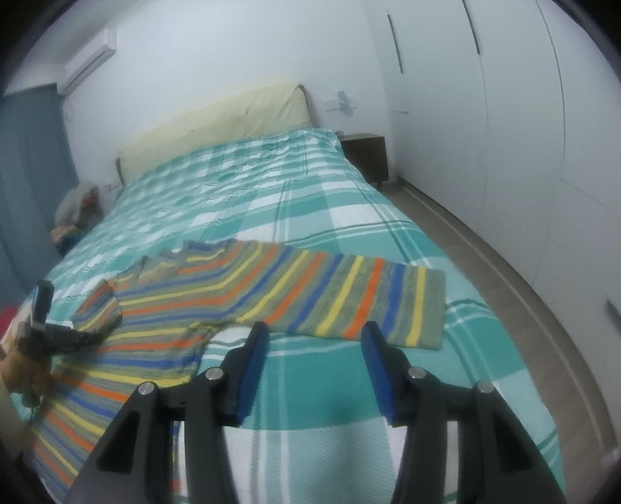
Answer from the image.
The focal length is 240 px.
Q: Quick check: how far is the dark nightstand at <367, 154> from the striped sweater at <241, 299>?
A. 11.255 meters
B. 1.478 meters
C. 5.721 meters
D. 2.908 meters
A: B
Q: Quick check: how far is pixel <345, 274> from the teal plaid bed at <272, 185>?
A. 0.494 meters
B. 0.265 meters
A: A
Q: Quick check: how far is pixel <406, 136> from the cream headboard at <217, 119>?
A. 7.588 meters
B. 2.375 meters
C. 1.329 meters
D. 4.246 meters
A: C
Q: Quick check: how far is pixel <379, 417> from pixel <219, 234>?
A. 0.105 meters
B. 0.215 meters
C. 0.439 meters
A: C
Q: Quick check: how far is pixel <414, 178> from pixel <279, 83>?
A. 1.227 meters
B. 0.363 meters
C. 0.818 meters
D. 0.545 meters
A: A
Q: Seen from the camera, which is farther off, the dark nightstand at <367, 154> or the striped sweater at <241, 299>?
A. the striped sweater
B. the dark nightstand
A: B
